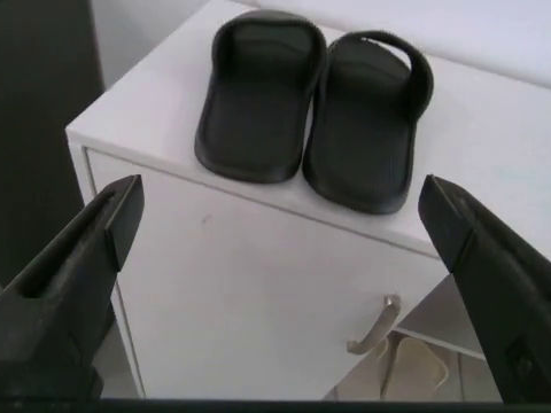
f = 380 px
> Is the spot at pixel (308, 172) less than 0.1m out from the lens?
no
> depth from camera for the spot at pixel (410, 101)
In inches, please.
Around 13.3in.
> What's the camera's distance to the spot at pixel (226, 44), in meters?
That's 0.338m.
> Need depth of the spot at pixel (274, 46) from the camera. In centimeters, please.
I'd estimate 35.0cm.
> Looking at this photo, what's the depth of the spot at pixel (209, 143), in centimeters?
I'd say 29.5cm.
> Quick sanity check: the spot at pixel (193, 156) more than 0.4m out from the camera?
no
